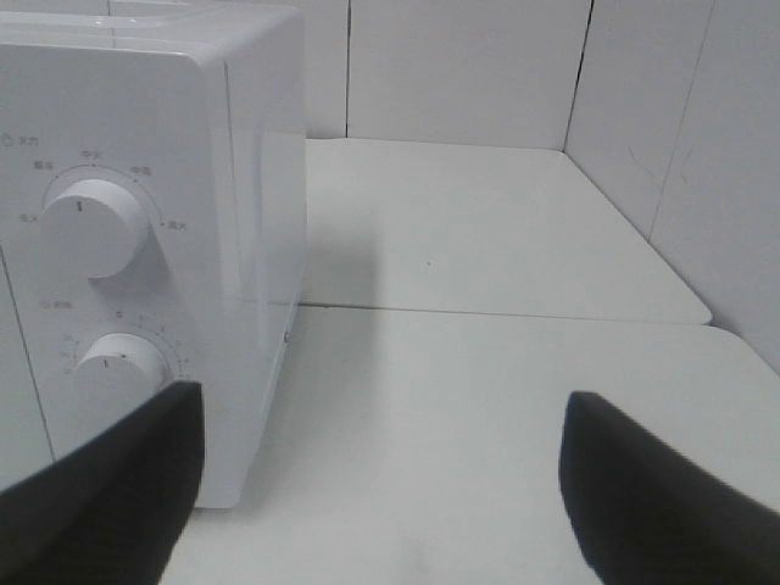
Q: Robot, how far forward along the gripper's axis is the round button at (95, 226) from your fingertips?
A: Approximately 132 mm.
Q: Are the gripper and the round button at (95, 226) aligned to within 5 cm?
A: No
